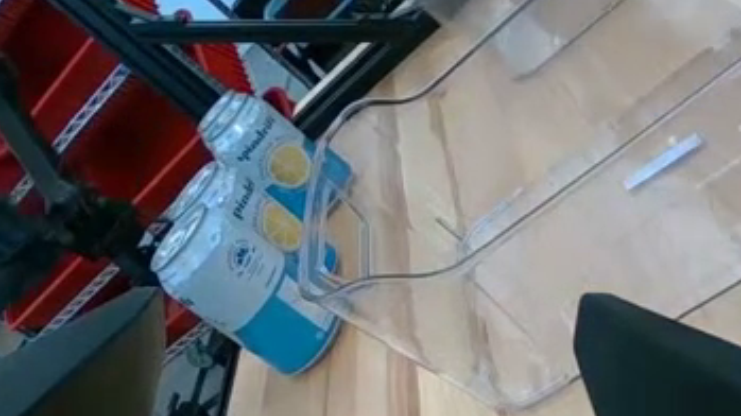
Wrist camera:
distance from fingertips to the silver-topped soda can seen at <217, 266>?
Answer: about 324 mm
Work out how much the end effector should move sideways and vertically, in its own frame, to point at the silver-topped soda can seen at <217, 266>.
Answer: left 67 mm, then down 136 mm
